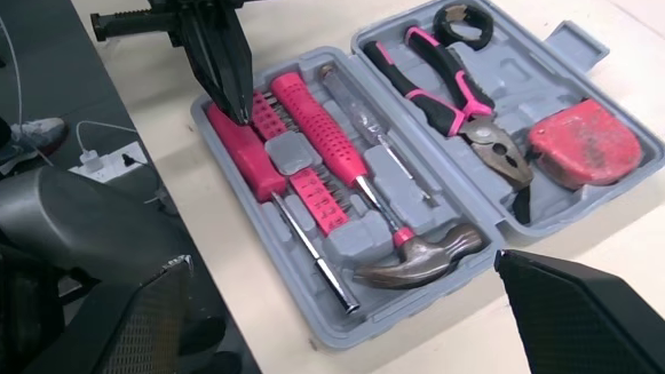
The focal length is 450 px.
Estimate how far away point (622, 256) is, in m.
0.28
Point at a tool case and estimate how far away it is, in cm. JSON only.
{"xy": [533, 79], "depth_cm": 33.0}
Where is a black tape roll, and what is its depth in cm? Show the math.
Location: (467, 14)
Edges: (433, 21), (492, 30)
Apparent size = sqrt((492 - 433)^2 + (30 - 21)^2) = 60 px
True size: about 4.6 cm
Depth = focal length * true size / apparent size = 450 * 4.6 / 60 = 34.5 cm
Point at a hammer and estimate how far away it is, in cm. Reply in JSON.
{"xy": [427, 262], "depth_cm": 25.4}
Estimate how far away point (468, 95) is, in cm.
31.3
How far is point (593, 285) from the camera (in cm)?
7.3
